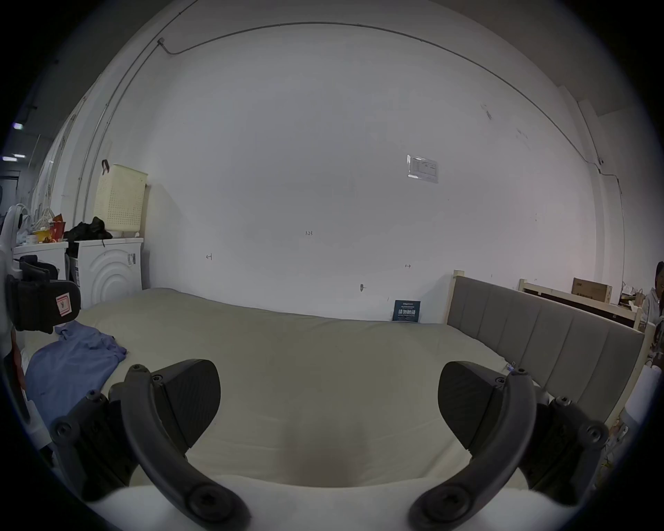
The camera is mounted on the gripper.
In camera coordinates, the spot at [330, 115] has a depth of 102.3cm.
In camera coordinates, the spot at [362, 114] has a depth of 102.4cm.
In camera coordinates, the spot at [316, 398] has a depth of 43.6cm.
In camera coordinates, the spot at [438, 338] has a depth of 84.1cm.
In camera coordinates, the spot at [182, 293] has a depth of 104.8cm.
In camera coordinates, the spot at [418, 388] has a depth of 48.5cm.
